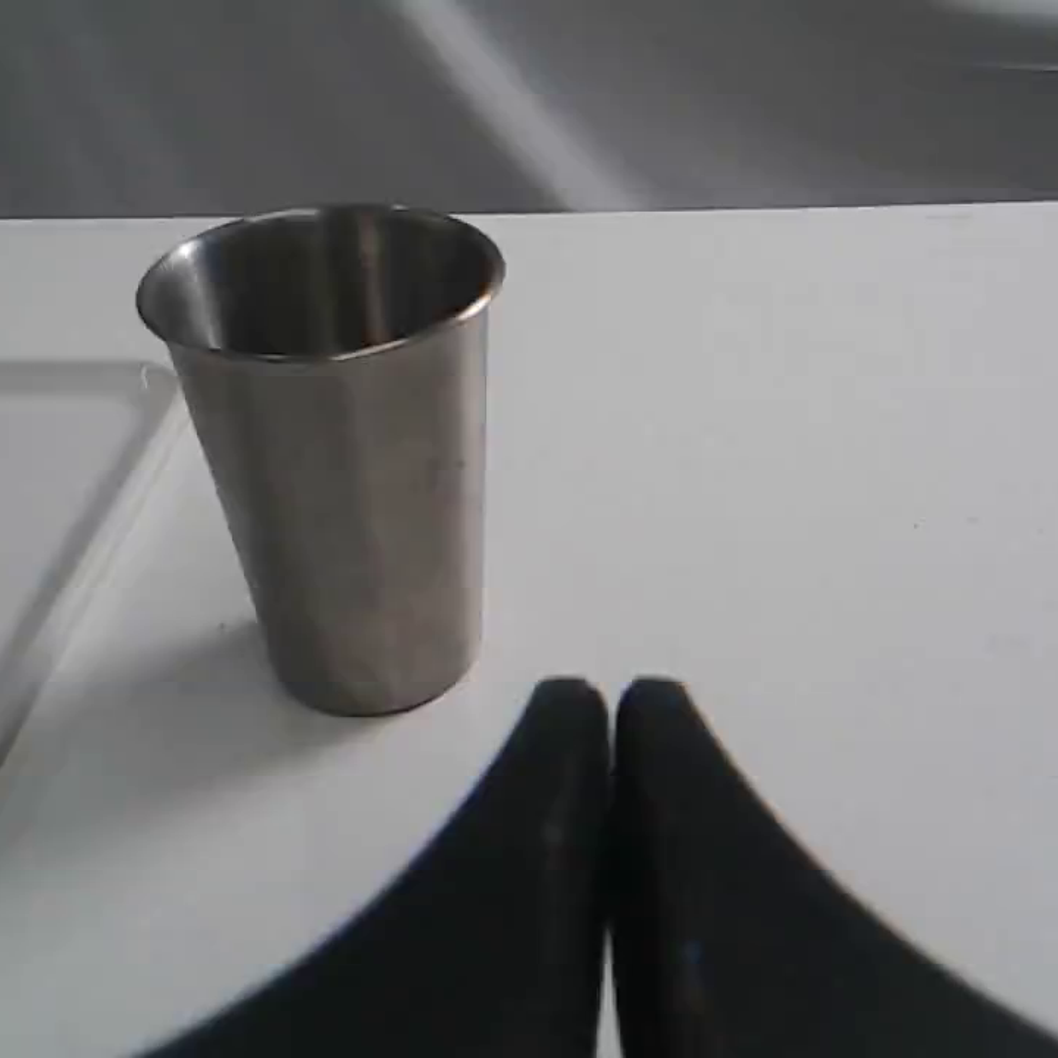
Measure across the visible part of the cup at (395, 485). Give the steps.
Real size ≈ 13.5 cm
Edges: (292, 211), (466, 671)
Size in pixels = √((466 − 292)² + (671 − 211)²) = 492 px
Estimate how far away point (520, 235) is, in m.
0.66
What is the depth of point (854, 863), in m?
0.33
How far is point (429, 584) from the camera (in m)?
0.35
